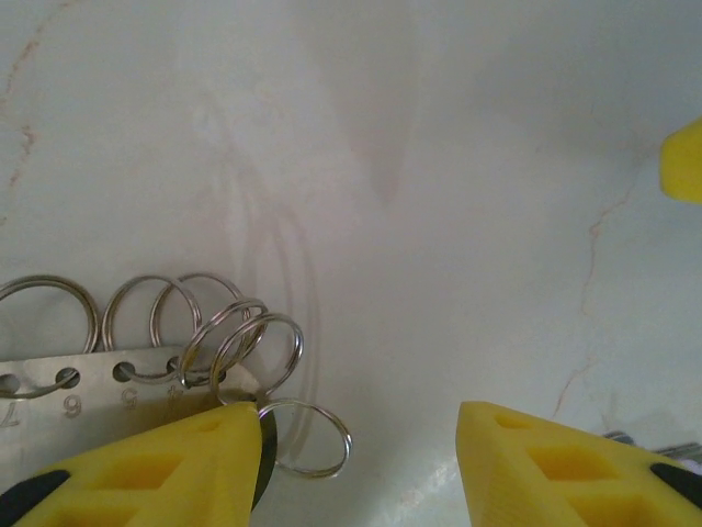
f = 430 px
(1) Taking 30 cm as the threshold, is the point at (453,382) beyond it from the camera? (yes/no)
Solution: No.
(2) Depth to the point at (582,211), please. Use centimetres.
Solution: Maybe 14.7 cm.
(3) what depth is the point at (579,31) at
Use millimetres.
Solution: Somewhere near 160 mm.
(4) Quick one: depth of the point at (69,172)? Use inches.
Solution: 3.7 in or so.
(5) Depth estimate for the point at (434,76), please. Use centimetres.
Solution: Its depth is about 13.2 cm.
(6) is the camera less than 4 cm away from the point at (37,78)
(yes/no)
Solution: No.
